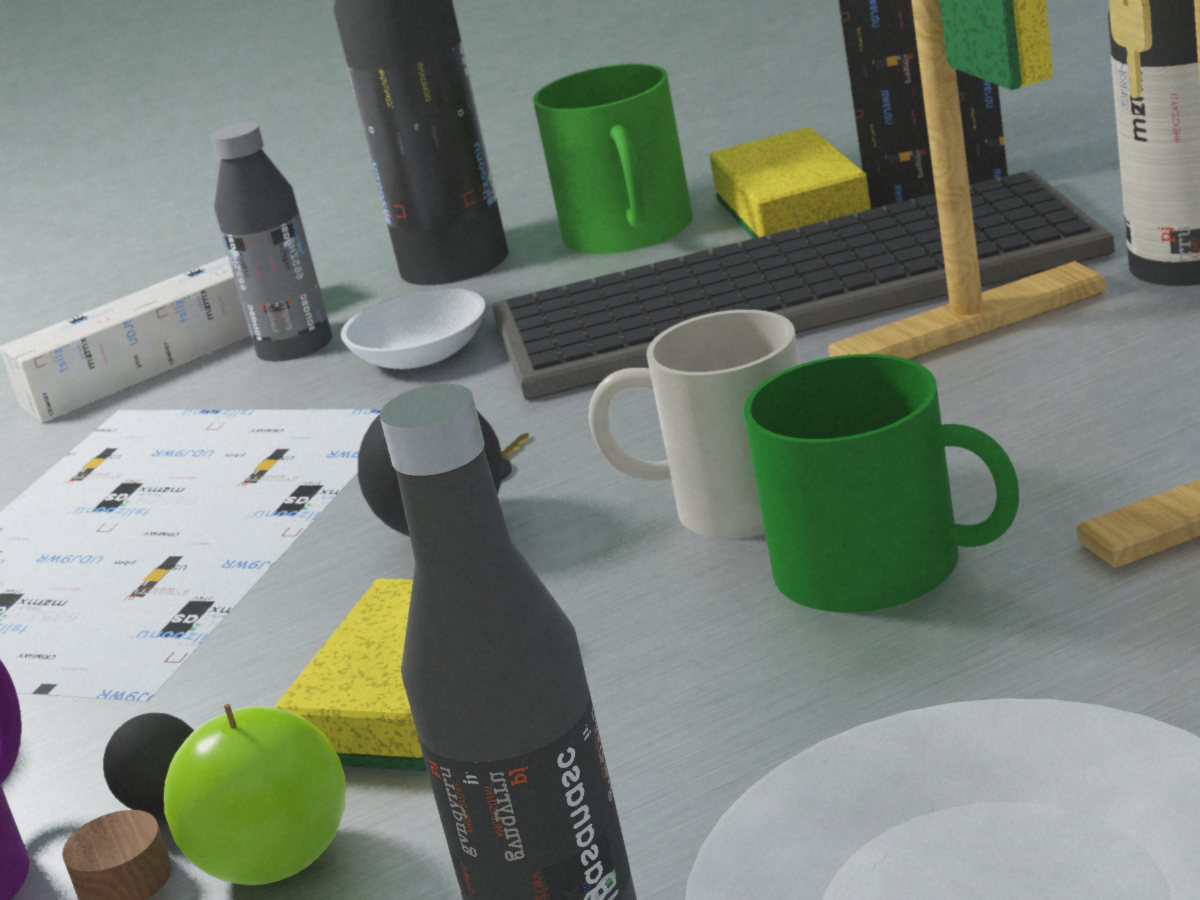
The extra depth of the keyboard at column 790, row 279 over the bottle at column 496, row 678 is 0.58 metres.
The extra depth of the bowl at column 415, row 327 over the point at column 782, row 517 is 0.39 metres.
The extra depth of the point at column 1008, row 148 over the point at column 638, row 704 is 0.52 metres.
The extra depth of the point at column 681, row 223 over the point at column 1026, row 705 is 0.58 metres.
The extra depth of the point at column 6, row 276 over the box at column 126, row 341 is 0.26 metres.
